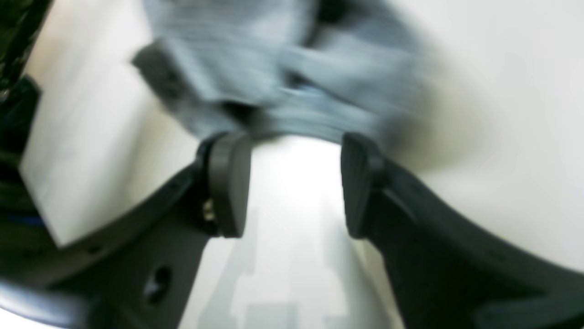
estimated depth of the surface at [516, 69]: 4.4 inches
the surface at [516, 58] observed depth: 4.5 inches
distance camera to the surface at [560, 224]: 3.8 inches
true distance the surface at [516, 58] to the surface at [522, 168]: 2.0 inches
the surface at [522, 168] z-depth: 4.2 inches
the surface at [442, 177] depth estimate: 4.7 inches
